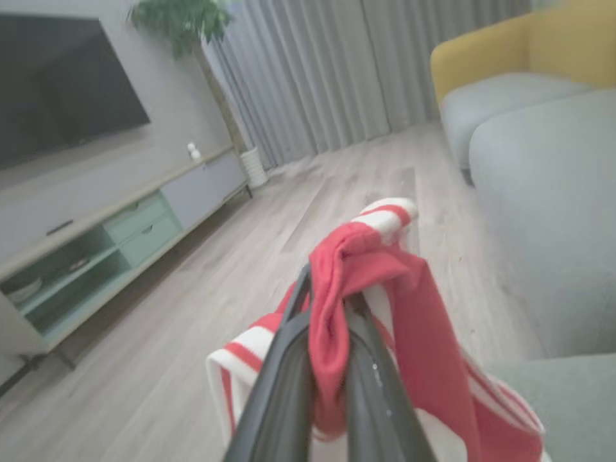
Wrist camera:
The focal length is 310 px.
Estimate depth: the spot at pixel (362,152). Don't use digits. Three hundred fourteen centimetres
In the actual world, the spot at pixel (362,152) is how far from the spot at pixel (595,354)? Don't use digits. Two hundred eighty-seven centimetres
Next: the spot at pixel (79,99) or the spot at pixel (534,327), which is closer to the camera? The spot at pixel (534,327)
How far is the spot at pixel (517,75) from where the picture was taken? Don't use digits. One hundred eighty-six centimetres
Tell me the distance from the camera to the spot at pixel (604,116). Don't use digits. Eighty-one centimetres
